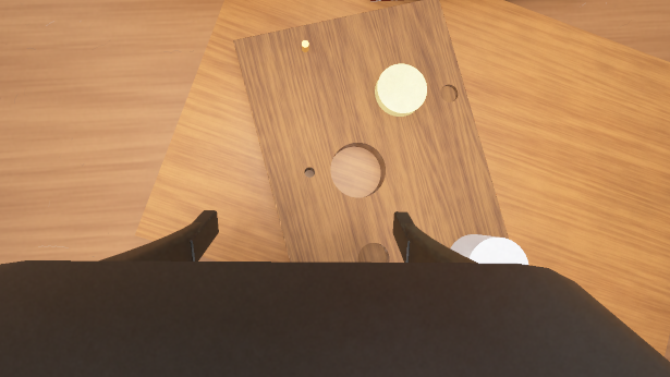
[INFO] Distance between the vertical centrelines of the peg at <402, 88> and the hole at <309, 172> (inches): 3.0
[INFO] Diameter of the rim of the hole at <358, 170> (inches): 1.4
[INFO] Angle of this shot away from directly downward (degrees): 6
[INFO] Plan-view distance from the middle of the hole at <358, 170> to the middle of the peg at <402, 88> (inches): 2.2
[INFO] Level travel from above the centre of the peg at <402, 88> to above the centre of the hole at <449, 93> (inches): 1.3
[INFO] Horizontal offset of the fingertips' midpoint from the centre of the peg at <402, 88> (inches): 4.0
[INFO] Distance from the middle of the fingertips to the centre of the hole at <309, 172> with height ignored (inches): 1.1
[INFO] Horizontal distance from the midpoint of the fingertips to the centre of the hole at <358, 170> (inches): 1.8
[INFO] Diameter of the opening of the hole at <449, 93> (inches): 0.5
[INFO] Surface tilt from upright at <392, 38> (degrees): 90
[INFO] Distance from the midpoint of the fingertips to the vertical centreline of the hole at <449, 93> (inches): 4.9
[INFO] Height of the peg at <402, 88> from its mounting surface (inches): 0.3
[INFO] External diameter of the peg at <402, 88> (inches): 1.2
